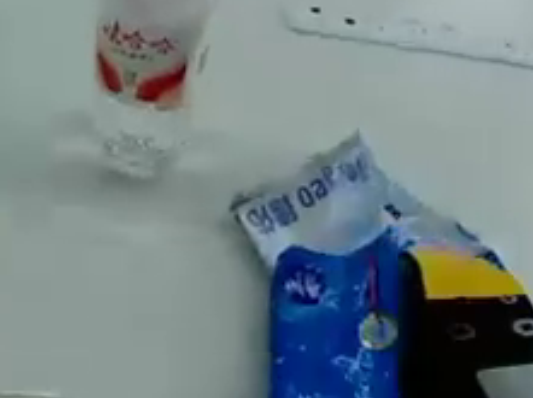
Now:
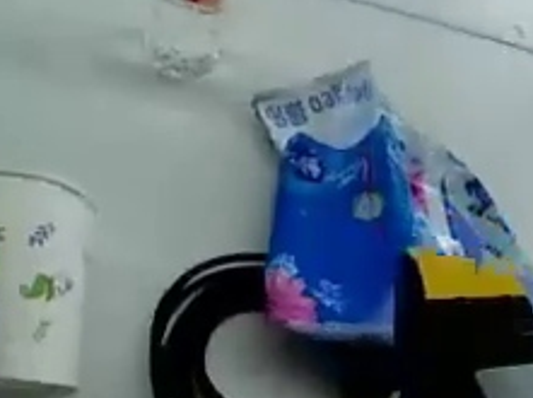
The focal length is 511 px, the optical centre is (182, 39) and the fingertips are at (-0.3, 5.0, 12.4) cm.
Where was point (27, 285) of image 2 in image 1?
out of view
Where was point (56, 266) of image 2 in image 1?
out of view
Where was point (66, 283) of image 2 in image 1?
out of view
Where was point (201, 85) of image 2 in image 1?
[168, 184]
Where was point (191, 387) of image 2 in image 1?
out of view
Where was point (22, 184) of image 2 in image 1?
out of view
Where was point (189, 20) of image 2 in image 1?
[146, 119]
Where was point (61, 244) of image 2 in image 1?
out of view
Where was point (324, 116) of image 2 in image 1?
[317, 212]
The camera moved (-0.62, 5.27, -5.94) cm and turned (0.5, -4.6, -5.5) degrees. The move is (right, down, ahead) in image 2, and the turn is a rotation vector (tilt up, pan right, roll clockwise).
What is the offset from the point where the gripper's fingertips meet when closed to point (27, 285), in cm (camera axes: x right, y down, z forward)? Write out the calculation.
In image 1: out of view, so can't triangulate
Depth ≈ 15.2 cm
Right of the camera ≈ -5.2 cm
Down from the camera ≈ 8.3 cm
Offset = (right, down, depth) - fingertips = (-5.2, 8.3, 15.2) - (-0.3, 5.0, 12.4) = (-4.9, 3.3, 2.8) cm
Between the fingers? no
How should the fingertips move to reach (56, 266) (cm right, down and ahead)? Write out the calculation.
In image 1: out of view, so can't triangulate
Depth ≈ 16.2 cm
Right of the camera ≈ -4.4 cm
Down from the camera ≈ 8.0 cm
Offset = (right, down, depth) - fingertips = (-4.4, 8.0, 16.2) - (-0.3, 5.0, 12.4) = (-4.1, 3.0, 3.8) cm
Between the fingers? no
